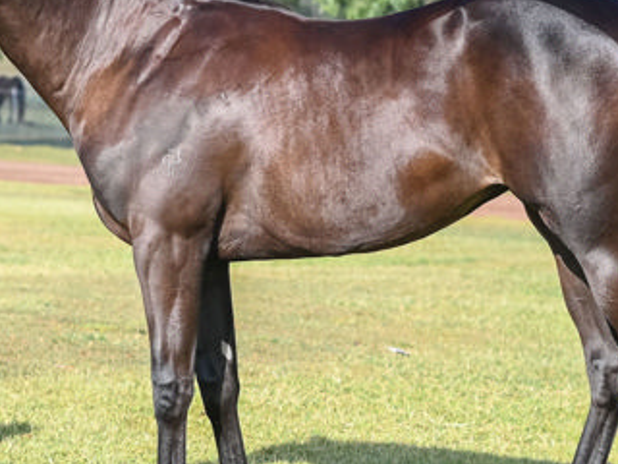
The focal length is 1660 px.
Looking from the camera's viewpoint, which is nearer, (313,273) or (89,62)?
(89,62)

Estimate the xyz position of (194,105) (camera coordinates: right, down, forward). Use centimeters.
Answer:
(-45, -49, 646)

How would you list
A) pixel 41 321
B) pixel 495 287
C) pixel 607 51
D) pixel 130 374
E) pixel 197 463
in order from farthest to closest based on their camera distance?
pixel 495 287, pixel 41 321, pixel 130 374, pixel 197 463, pixel 607 51

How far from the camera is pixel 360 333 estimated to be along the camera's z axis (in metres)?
13.4

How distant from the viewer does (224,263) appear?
6.69 meters

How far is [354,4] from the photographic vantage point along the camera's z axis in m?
33.3

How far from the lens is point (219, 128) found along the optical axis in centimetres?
641

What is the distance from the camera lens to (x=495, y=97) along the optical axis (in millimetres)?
6262

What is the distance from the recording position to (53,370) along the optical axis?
36.5 ft

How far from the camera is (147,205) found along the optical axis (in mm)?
6370

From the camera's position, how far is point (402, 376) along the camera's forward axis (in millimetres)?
11421

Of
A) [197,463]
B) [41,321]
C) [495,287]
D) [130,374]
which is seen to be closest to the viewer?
[197,463]

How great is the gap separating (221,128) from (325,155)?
417 millimetres

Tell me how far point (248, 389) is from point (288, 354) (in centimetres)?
150

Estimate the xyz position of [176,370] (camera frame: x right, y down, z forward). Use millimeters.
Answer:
(-515, 537, 6467)

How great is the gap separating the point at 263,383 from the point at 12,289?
525 centimetres

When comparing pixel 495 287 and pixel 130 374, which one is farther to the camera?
pixel 495 287

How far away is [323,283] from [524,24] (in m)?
10.7

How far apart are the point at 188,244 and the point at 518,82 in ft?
4.57

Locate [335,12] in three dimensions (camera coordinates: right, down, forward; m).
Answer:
(0.55, -4.63, 35.06)

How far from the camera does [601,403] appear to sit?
22.3ft

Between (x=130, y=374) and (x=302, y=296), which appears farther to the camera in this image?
(x=302, y=296)

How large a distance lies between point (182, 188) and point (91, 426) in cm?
332
